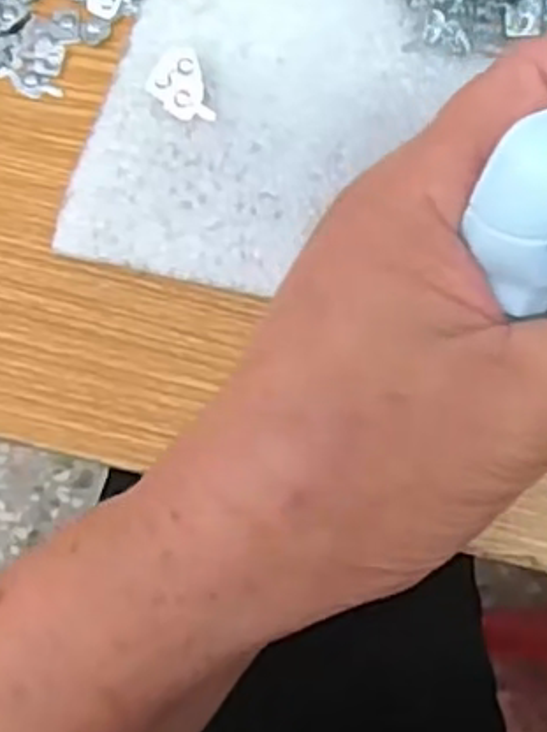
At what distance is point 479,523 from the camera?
192mm

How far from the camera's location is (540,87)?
19.4 centimetres

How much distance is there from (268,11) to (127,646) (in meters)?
0.186

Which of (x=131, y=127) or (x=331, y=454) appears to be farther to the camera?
(x=131, y=127)

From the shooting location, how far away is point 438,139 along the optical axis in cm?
19.7

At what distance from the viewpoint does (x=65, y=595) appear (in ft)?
0.669

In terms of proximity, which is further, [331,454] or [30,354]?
[30,354]

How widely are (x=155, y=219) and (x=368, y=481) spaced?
0.441ft

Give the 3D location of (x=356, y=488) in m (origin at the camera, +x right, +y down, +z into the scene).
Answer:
(0.015, 0.022, 0.183)

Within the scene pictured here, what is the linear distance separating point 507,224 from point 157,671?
0.360ft

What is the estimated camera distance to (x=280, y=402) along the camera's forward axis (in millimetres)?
186

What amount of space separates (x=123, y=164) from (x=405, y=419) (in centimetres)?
14.8

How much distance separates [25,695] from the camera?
20.5 centimetres

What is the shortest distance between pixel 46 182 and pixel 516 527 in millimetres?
170

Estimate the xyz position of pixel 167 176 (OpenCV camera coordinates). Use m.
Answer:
(-0.030, -0.055, 0.291)

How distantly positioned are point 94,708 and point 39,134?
17.3cm

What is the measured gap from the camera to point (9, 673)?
8.10 inches

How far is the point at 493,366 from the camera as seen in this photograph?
0.181 metres

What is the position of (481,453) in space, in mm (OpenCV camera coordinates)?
(38, 15, 182)

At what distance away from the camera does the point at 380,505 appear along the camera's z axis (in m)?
0.184
